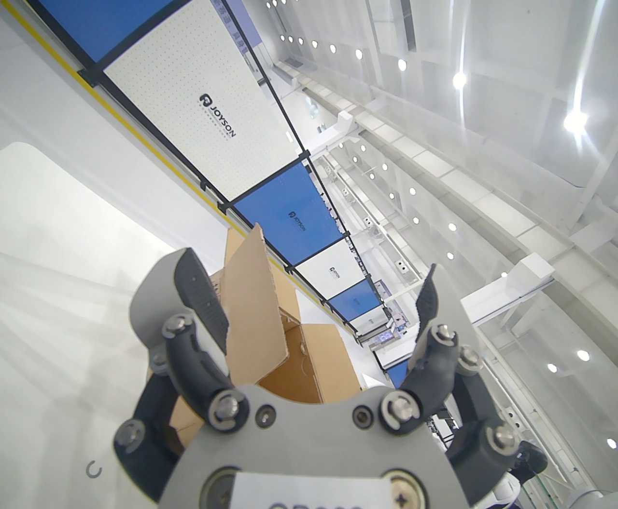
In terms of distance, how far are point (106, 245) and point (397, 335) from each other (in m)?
7.82

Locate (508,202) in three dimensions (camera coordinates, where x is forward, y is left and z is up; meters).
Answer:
(7.155, -6.250, 1.691)

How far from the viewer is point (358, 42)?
830.6 centimetres

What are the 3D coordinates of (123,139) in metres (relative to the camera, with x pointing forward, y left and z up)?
(1.658, 1.453, 0.881)

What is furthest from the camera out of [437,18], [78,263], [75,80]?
[437,18]

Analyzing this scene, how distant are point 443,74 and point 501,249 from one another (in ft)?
19.47

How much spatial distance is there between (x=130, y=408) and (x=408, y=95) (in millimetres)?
10867

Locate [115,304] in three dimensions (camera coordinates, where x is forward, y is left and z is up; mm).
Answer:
(366, 330, -83)

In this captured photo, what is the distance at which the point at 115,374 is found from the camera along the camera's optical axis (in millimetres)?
312

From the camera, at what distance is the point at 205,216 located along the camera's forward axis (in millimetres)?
2264

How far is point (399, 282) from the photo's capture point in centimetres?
813.2

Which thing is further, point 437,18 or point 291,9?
point 291,9

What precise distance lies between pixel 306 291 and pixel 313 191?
1945mm

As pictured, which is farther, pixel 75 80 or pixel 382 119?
pixel 382 119

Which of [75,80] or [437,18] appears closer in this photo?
[75,80]

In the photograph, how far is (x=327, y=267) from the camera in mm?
4084

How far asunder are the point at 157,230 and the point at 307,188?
177.2 centimetres

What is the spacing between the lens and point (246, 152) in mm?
2319

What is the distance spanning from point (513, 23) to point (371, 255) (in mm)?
7324

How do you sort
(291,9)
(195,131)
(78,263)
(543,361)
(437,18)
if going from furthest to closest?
(291,9), (543,361), (437,18), (195,131), (78,263)

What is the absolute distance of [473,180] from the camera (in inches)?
304.02

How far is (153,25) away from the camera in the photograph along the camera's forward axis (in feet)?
4.92

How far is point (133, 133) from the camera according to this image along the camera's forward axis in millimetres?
1802
